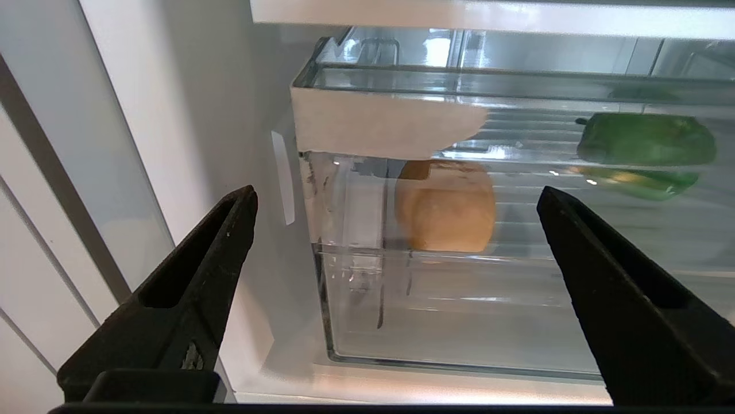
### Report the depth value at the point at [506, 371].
23.6 centimetres

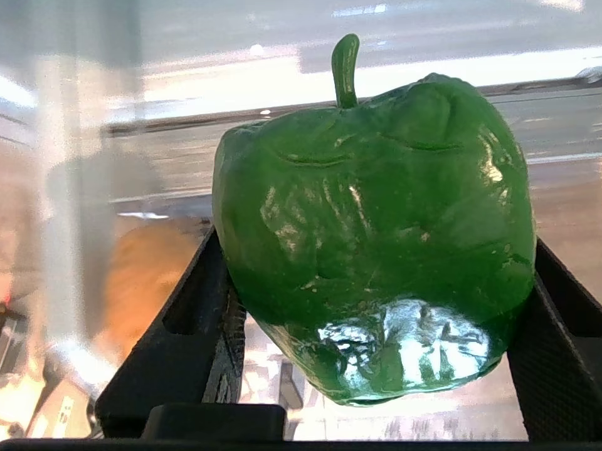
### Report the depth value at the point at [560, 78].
31.1 centimetres

